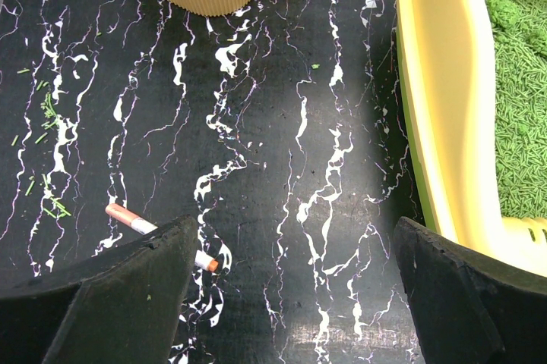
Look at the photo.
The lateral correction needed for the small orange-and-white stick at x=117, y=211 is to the left.
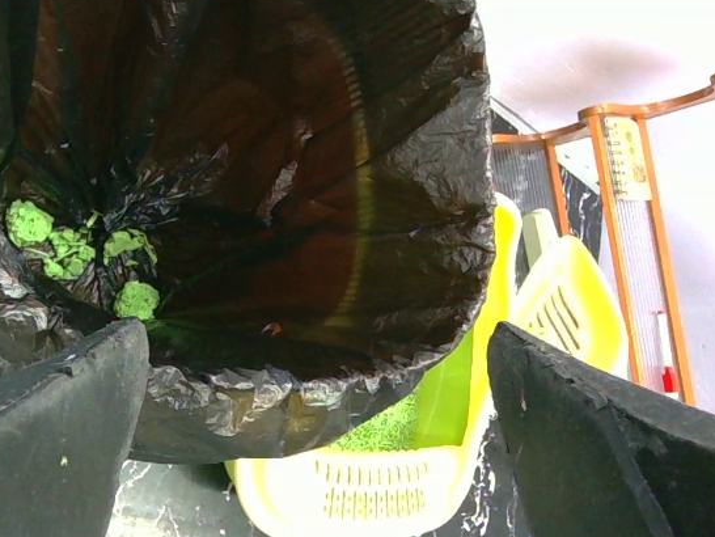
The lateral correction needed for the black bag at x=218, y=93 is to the left.
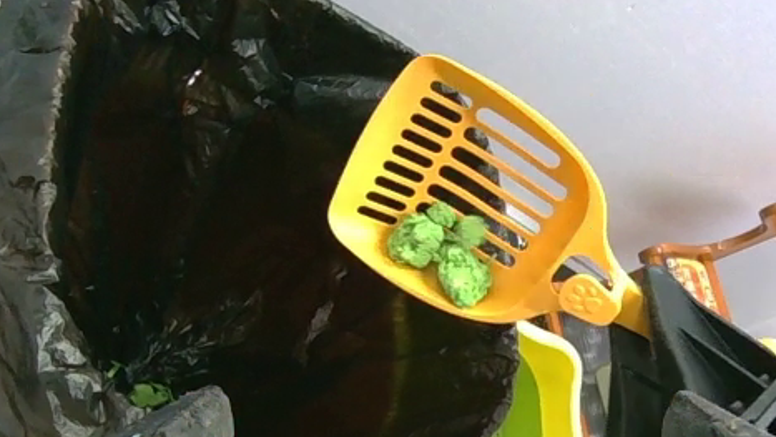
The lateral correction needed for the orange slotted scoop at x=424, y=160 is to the left.
